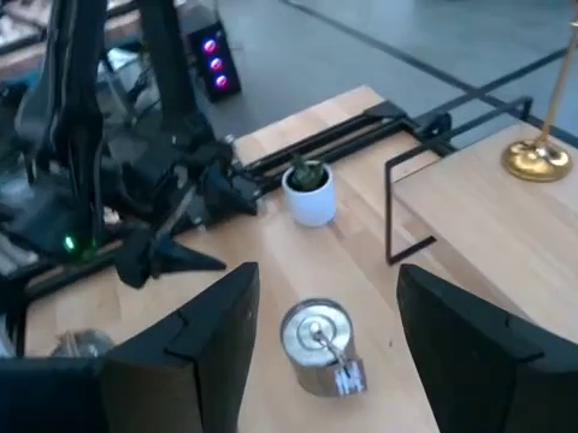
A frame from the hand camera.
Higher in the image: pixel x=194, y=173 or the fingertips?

pixel x=194, y=173

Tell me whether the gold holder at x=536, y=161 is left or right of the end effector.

right

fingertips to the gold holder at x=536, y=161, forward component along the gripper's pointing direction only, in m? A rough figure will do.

0.31 meters

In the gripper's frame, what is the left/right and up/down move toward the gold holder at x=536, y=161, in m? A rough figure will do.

right 0.24 meters / down 0.04 meters

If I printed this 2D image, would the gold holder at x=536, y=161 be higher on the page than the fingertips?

yes

